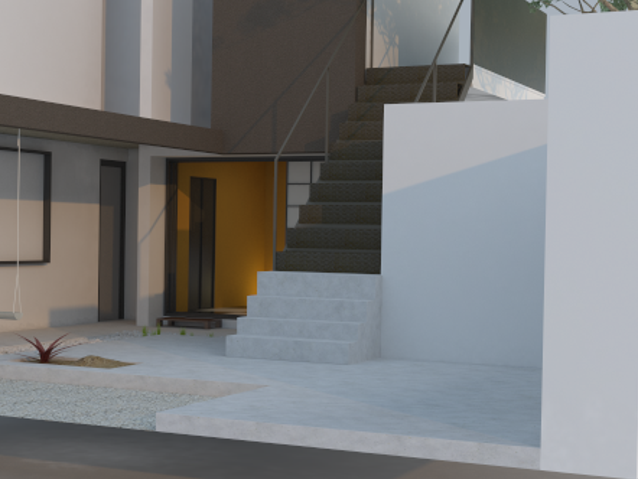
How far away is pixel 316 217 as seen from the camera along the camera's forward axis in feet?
40.6

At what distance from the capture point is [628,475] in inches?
257

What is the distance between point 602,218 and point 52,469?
5.00m

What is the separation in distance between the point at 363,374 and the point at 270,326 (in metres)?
1.46

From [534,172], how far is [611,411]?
4.50 m

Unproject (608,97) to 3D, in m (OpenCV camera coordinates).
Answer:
(1.46, -0.72, 6.58)

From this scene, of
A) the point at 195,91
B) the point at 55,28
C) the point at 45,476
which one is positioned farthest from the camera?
the point at 195,91

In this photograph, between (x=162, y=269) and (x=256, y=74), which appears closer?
(x=256, y=74)

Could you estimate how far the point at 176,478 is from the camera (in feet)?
31.0

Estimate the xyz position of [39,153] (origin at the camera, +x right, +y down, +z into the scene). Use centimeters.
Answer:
(-318, -98, 1435)

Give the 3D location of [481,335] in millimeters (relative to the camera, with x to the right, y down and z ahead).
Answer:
(1382, 821, 11000)

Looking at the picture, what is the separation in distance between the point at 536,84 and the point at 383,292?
584cm

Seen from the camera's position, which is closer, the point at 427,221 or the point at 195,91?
the point at 427,221

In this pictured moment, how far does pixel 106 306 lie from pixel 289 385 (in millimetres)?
7215

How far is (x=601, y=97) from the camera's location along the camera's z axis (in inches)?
260

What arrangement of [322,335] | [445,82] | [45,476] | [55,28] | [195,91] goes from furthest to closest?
[195,91] → [55,28] → [445,82] → [322,335] → [45,476]

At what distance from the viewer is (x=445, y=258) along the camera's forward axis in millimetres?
11134

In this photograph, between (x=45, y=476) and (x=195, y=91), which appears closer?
(x=45, y=476)

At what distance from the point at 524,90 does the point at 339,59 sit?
2.98 meters

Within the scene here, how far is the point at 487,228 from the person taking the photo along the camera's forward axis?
36.0 feet

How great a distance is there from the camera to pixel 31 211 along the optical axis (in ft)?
46.9

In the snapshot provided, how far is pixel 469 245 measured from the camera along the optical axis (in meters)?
11.0

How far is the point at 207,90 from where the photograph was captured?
18.1 metres
